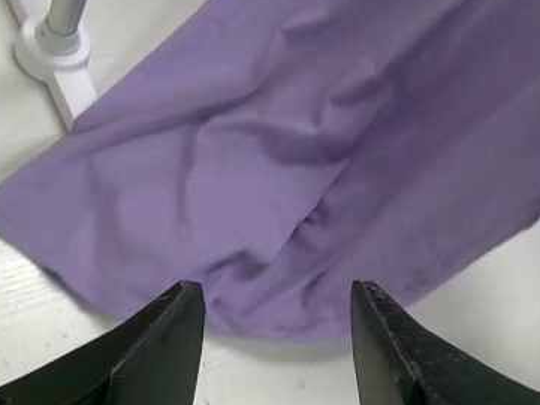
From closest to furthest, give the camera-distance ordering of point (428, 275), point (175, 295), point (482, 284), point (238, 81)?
1. point (175, 295)
2. point (428, 275)
3. point (238, 81)
4. point (482, 284)

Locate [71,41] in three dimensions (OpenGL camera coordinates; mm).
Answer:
(-163, 132, -492)

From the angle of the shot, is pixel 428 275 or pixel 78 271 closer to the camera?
pixel 78 271

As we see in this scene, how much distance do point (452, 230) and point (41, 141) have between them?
34.8cm

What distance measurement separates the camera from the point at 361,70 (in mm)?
523

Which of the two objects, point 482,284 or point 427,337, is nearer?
point 427,337

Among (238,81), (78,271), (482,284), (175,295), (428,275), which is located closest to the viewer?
(175,295)

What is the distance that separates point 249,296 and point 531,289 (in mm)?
384

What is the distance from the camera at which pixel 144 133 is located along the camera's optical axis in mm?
516

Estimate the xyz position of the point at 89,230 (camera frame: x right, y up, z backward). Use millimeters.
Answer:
(-143, -23, -469)

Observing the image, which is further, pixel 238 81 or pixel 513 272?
pixel 513 272

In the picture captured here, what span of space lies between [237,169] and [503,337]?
363 mm

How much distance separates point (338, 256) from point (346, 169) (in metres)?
0.089

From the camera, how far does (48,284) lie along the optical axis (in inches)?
17.84

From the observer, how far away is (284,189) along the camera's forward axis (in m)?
0.554

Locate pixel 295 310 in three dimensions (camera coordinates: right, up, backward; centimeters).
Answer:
(2.4, -9.9, -53.2)

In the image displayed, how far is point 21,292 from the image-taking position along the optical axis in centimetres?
44.3

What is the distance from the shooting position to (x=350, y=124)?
544 mm

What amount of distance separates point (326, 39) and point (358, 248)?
191mm

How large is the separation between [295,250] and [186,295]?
425 mm

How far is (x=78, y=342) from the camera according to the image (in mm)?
447

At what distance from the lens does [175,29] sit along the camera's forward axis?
1.956 ft

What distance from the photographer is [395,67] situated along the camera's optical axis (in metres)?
0.515
